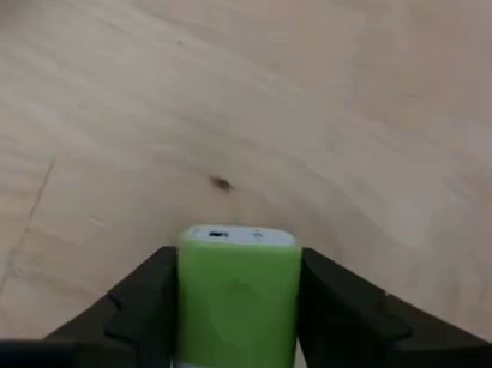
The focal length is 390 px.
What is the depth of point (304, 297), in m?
0.088
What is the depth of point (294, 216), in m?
0.120
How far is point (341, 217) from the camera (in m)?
0.121
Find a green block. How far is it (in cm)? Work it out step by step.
Position in the image: (240, 300)
Opposite edges: (178, 315), (295, 319)
Span in pixels = √((295 - 178)² + (319 - 315)²) = 117 px
Real span ≈ 2.7 cm
Distance from the camera = focal length · real span / span in pixels = 390 · 2.7 / 117 = 9.0 cm
